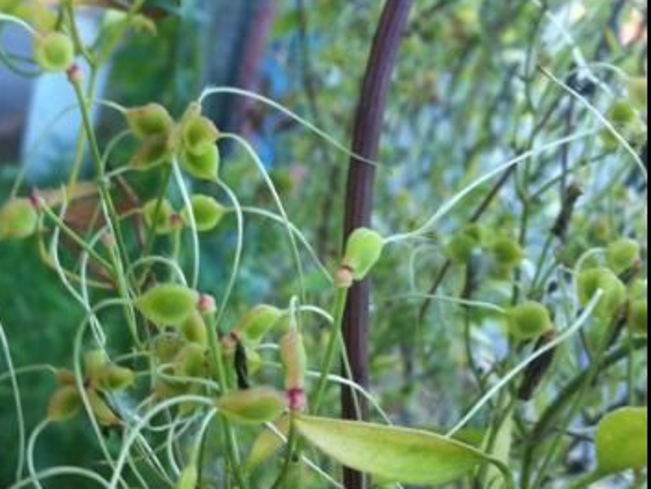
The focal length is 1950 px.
Estimate the camera's range to the green seed pod at (253,405). A rough figure will do. Write numbers in words.

twenty-one centimetres

From where this photo was taken, how far away is the green leaf at (390,451)? A rough figure will do. Write numbers in words.

twenty-one centimetres

What is the depth value of the maroon vine stem? A rough figure will do. Write numbers in words.

twenty-six centimetres

